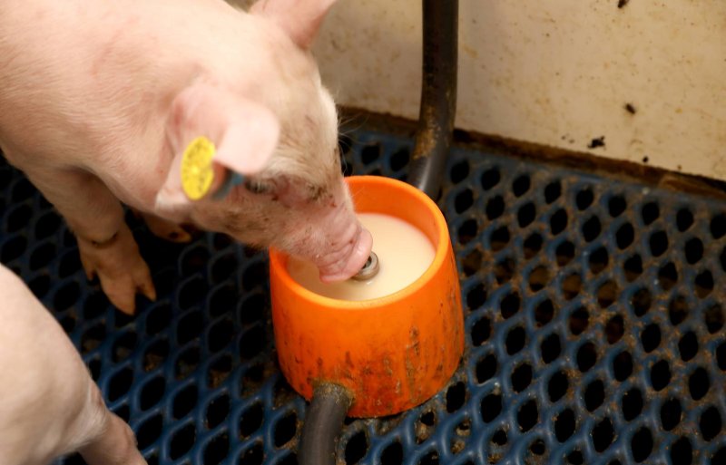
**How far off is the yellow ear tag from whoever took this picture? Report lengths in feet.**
3.6 feet

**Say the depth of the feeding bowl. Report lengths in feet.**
4.3 feet

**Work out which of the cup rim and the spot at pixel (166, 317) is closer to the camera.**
the cup rim

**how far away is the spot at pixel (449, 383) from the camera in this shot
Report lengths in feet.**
4.6 feet

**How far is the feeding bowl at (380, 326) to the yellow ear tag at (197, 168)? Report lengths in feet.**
0.9 feet

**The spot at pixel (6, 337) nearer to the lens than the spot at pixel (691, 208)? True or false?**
true

